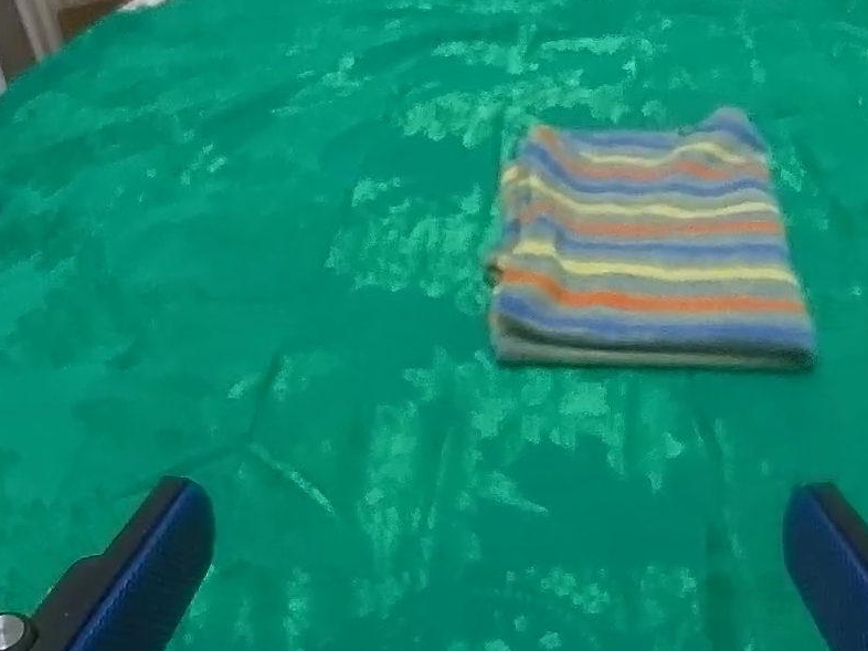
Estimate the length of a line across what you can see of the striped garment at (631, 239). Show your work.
Real size ≈ 20.0 cm
Endpoints: (496, 239), (787, 239)
Apparent size = 787 - 496 = 291 px
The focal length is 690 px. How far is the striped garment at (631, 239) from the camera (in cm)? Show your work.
Depth = focal length * real size / apparent size = 690 * 20.0 / 291 = 47.4 cm
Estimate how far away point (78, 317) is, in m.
0.453
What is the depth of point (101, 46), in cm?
99.6
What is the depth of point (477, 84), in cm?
70.0
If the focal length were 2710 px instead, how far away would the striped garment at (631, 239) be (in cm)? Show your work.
Depth = focal length * real size / apparent size = 2710 * 20.0 / 291 = 186.3 cm
